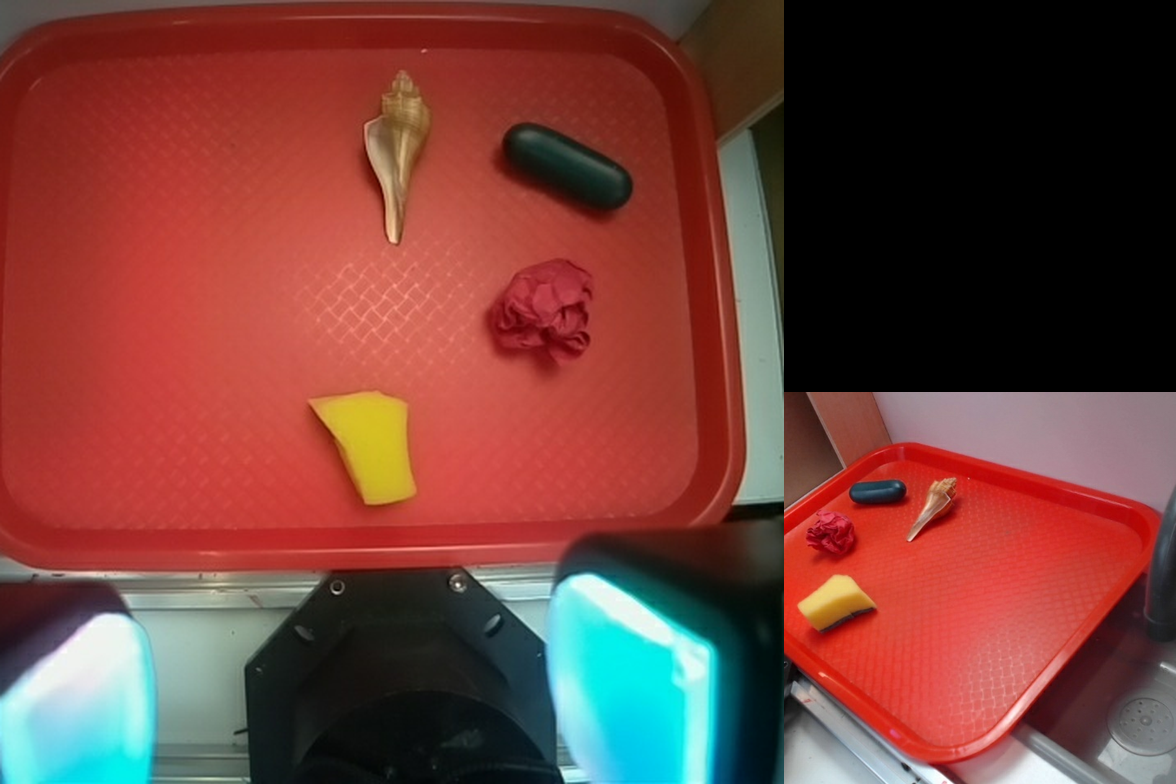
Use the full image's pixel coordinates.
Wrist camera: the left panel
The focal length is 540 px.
- the tan seashell at <397, 147> depth (from camera) (millimetres): 278
- distance the crumpled red paper ball at <544, 311> to the yellow sponge at <368, 445> (millimetres): 101
- the spot at pixel <536, 411> depth (millimetres): 296
- range to the plastic pickle at <567, 165> (millimetres): 288
- the crumpled red paper ball at <544, 311> distance from lens (millimetres): 246
- the spot at pixel <386, 207>/the yellow sponge at <368, 445> farther from lens: spot at pixel <386, 207>
- the spot at pixel <190, 654> range from camera (millimetres): 276
